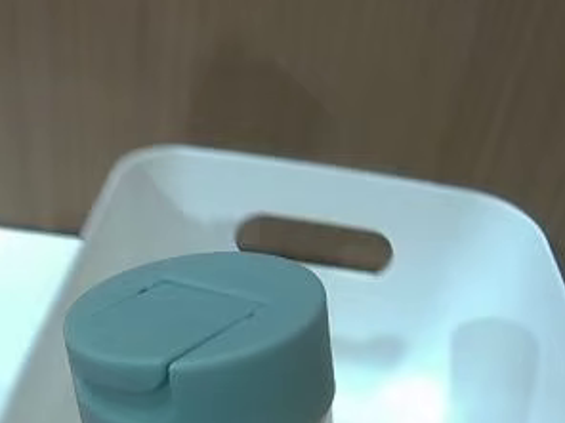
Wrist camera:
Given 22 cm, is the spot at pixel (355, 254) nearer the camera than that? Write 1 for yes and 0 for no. 0
